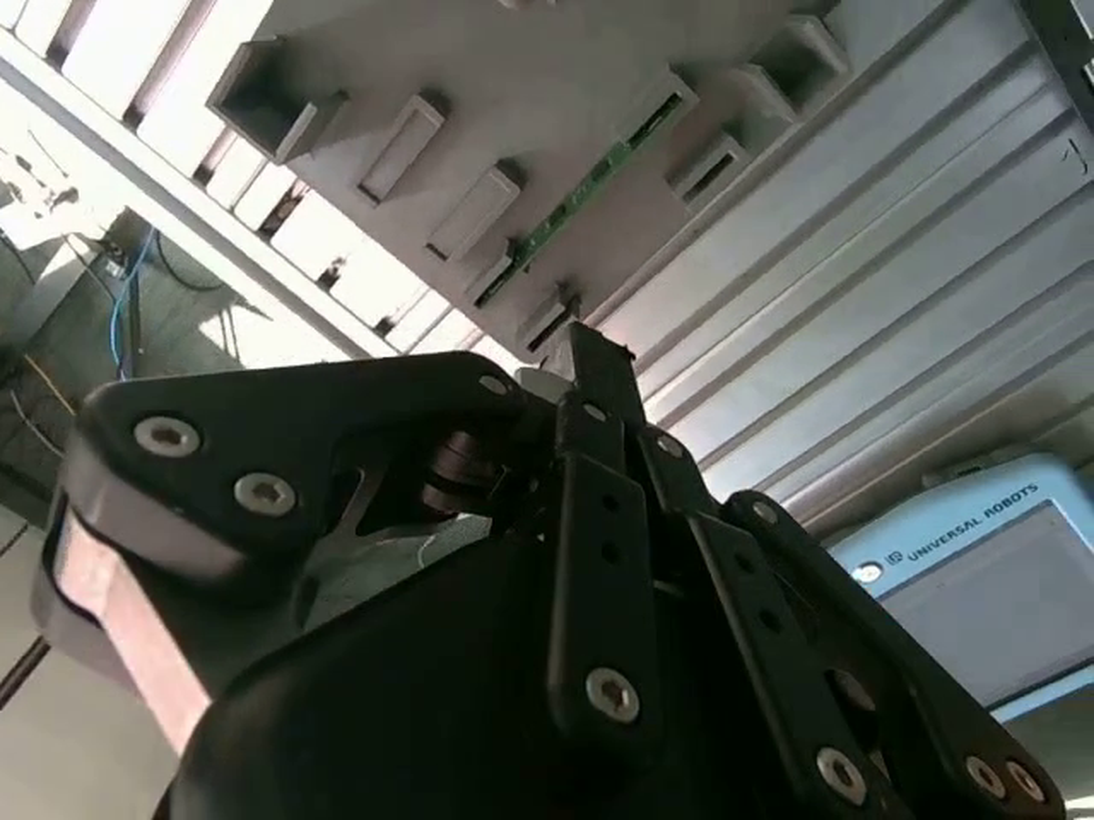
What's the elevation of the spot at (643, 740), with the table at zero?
Its height is 30.5 centimeters.
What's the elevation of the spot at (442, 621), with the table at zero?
It's 29.2 centimeters up.
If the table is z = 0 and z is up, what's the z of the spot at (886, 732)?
It's 28.5 centimeters up.
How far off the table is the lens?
It's 34.2 centimeters up.
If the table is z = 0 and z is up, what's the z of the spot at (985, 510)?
Its height is 3.9 centimeters.
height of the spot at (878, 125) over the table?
It's 0.0 centimeters up.
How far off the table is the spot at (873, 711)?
It's 28.2 centimeters up.
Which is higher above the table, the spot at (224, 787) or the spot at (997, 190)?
The spot at (224, 787) is higher.
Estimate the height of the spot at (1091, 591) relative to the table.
It's 3.3 centimeters up.
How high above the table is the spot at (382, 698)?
It's 30.3 centimeters up.
